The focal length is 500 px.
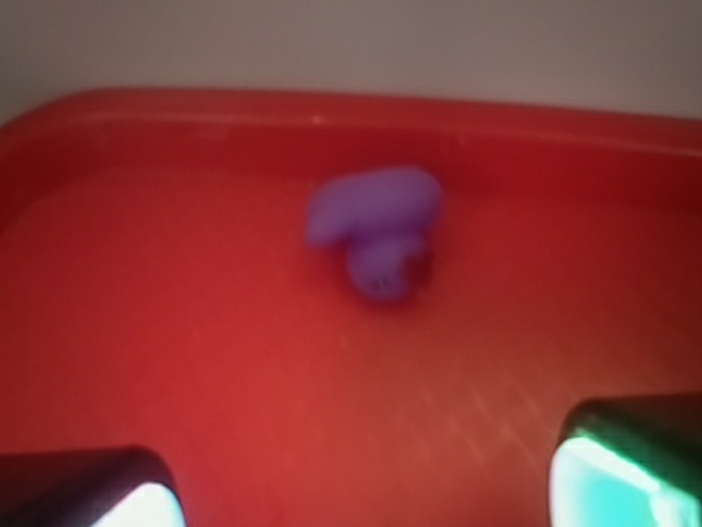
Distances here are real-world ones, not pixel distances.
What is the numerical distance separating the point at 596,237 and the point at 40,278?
17.2 cm

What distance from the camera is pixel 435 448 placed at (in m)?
0.125

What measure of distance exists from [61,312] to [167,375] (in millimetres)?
42

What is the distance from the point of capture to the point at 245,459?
128 millimetres

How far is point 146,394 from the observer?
0.139 meters

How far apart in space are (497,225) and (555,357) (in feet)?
0.140

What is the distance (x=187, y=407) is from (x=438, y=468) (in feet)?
0.227

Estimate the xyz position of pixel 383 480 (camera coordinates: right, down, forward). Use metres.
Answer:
(0.008, 0.055, 0.123)

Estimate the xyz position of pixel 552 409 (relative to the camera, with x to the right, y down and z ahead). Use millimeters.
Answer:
(53, 38, 126)

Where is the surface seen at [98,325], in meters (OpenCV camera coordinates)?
(-0.075, 0.018, 0.149)

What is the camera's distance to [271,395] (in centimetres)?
13.5

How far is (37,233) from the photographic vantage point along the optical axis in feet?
0.543

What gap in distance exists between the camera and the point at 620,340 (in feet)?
0.433

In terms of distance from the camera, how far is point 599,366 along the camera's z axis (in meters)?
0.129

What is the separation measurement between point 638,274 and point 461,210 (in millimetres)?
55

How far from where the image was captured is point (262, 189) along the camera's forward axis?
0.539 feet

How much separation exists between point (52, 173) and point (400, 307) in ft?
0.412

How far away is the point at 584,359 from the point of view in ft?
0.429
